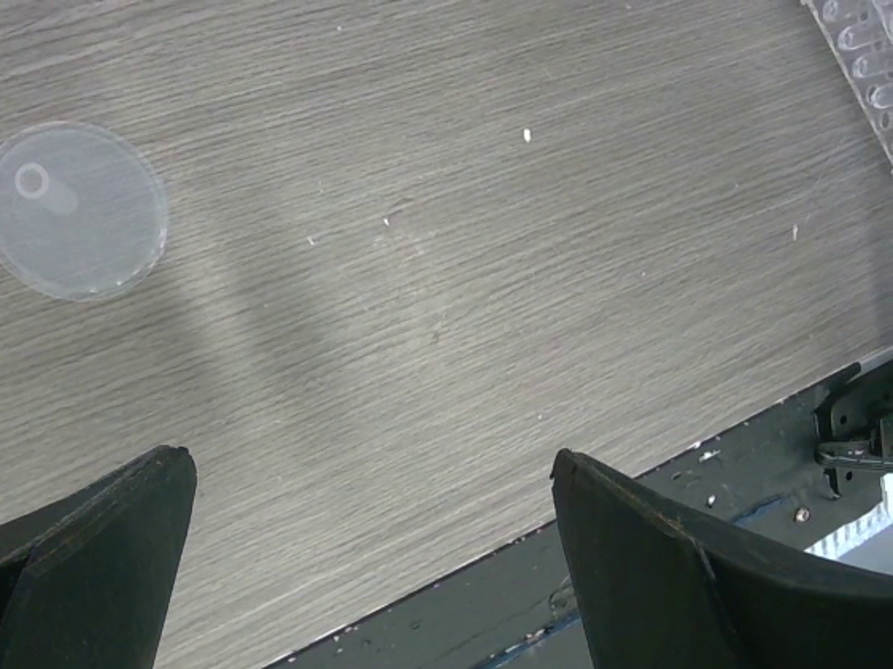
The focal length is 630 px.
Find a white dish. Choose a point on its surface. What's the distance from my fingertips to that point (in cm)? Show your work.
Where the fingertips would meet: at (371, 461), depth ~ 14.9 cm
White dish: at (72, 212), depth ~ 22.7 cm
Forward = object depth - fingertip depth = 22.7 - 14.9 = 7.8 cm
Right of the fingertips ~ -11.2 cm
Down from the fingertips ~ -8.2 cm
Total distance = sqrt(forward**2 + right**2 + down**2) = sqrt(7.8**2 + (-11.2)**2 + (-8.2)**2) = 15.9 cm
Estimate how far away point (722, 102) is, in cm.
32.2
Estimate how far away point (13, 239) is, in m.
0.222
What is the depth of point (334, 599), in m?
0.292
